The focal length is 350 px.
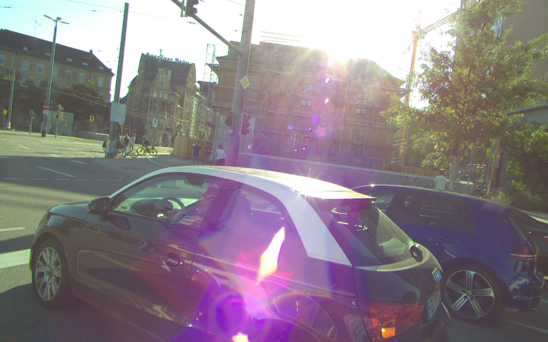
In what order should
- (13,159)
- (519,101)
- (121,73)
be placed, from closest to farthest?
(519,101) < (13,159) < (121,73)

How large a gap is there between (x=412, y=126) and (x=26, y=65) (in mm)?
90514

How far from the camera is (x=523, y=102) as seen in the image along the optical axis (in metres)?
8.36

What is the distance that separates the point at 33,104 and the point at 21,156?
65885 mm

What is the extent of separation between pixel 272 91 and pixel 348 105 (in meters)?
8.50

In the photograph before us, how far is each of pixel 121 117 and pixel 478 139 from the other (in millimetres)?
22918

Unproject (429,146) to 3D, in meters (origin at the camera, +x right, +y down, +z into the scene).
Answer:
(32.79, -4.99, 70.42)

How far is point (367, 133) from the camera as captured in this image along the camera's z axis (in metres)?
37.4

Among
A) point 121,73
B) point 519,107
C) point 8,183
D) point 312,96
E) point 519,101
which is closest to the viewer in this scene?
point 519,101

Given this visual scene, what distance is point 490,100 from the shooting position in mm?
8200

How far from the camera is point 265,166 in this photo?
21.2m

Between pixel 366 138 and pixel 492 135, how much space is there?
29134 millimetres

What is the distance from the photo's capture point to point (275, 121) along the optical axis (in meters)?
38.2

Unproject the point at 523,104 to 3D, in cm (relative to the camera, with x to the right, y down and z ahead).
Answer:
(686, -176, 900)

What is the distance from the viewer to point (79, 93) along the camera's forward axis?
75.1 meters

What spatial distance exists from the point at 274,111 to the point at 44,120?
221 feet

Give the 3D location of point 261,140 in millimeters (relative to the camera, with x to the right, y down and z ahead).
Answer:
(-1040, -2675, 31575)

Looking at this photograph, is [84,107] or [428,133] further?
[84,107]

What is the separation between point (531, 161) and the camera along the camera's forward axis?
2384 centimetres

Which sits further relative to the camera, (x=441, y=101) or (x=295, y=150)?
(x=295, y=150)

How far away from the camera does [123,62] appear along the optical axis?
2482 cm

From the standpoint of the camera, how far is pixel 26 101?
239ft

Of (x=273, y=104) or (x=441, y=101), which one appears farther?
(x=273, y=104)
